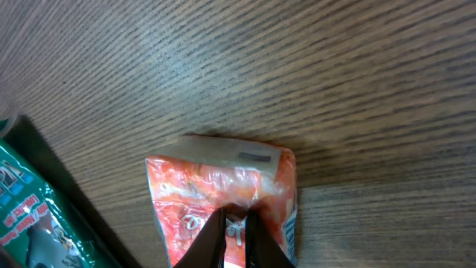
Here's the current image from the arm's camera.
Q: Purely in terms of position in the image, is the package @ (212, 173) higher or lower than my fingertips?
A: higher
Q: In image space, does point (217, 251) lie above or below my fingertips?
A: below
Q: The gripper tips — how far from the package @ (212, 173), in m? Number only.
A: 0.026
